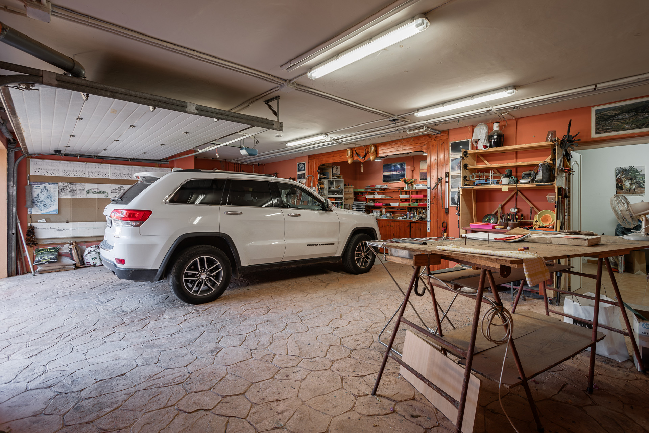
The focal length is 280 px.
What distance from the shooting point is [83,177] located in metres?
6.85

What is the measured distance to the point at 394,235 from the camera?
9.04m

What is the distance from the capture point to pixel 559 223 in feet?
14.0

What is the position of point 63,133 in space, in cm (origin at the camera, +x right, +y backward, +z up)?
(-448, -477, 143)

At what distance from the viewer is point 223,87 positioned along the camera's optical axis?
4203 mm

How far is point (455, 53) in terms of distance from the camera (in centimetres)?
327

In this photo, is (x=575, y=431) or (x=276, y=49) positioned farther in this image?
(x=276, y=49)

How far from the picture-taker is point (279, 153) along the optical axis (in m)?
9.48

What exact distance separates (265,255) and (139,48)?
2920 mm

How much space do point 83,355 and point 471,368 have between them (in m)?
3.15

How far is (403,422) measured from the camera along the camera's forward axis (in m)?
1.72

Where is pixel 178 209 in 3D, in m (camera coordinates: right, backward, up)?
(-1.85, -3.52, 0.08)

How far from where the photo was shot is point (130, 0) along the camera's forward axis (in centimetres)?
237

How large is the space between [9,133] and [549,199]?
10.1 meters

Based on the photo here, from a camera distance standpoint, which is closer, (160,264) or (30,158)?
(160,264)

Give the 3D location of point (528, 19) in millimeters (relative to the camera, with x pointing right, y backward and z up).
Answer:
(1941, -2654, 1873)

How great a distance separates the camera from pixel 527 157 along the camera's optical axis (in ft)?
17.6

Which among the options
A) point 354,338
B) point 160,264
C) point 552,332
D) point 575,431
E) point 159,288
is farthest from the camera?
point 159,288

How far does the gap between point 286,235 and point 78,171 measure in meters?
6.06

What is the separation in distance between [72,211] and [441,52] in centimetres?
831

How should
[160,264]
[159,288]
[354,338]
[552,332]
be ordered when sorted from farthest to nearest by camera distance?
[159,288] → [160,264] → [354,338] → [552,332]

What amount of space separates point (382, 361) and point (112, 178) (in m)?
8.10

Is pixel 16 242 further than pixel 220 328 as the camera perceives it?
Yes
